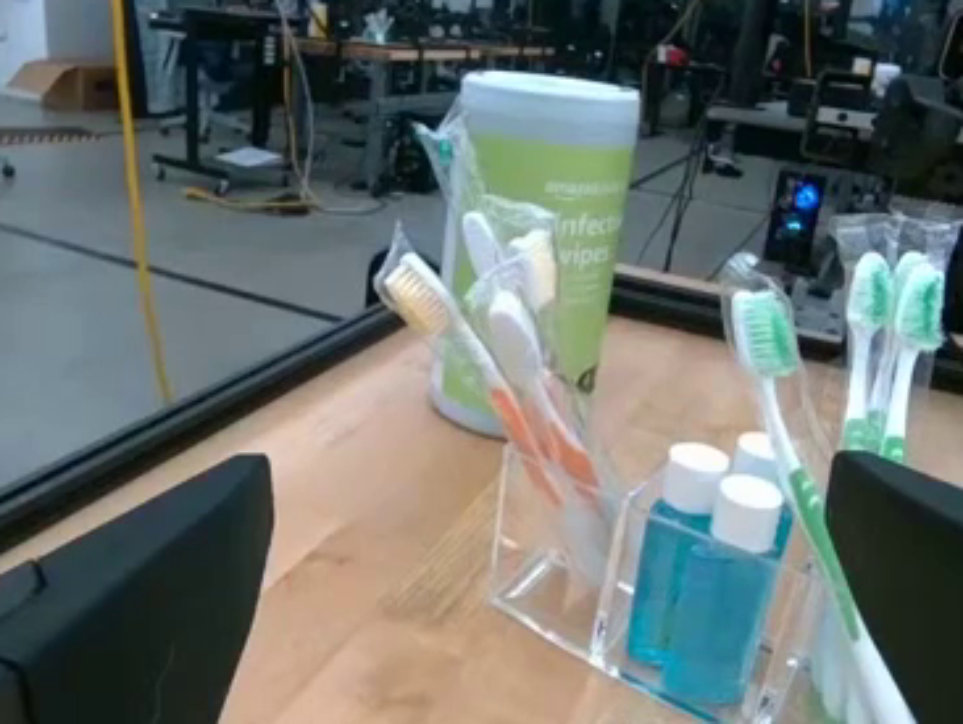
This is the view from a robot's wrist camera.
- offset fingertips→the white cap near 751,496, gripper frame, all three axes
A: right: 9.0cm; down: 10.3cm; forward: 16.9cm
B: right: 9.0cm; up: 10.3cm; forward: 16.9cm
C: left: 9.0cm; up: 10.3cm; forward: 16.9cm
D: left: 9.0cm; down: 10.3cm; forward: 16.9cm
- A
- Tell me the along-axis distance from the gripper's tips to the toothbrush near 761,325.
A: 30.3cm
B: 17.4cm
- B
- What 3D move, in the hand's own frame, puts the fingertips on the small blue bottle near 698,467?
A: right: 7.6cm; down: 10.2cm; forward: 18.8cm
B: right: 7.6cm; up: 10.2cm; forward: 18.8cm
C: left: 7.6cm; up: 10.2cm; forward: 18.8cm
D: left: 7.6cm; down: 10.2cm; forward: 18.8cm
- A
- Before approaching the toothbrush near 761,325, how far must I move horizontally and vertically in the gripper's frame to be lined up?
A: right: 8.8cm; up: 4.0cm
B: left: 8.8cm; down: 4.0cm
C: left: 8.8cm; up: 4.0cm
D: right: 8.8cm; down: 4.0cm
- D
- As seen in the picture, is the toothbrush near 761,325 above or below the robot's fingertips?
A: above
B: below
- A
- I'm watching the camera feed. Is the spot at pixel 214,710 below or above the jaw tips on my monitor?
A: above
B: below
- B
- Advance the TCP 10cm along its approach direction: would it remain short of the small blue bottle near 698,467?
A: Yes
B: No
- A
